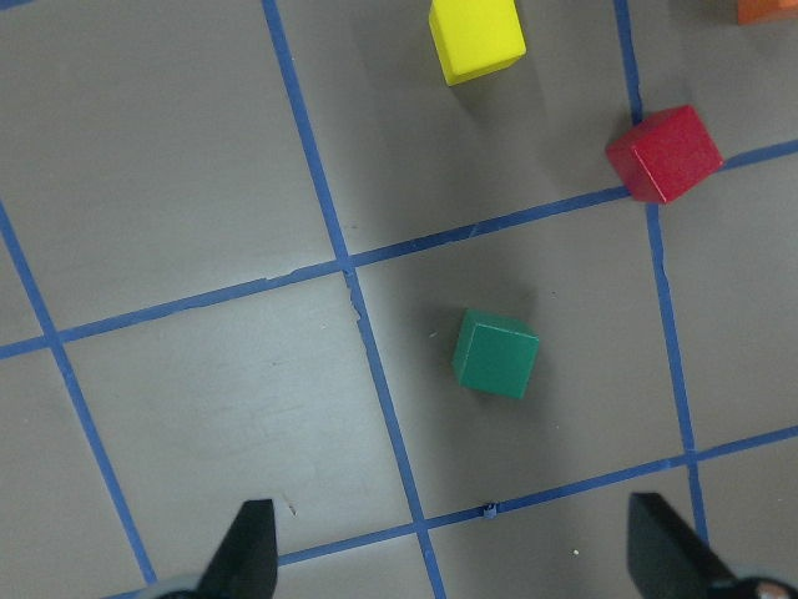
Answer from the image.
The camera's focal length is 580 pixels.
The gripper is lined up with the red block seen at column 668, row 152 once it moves 16.5cm to the right and 13.1cm up.
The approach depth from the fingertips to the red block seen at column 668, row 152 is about 24.7cm.
